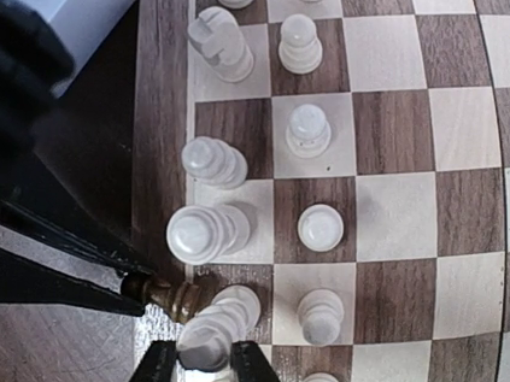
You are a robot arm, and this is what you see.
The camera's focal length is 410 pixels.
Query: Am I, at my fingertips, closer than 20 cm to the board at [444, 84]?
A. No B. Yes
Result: B
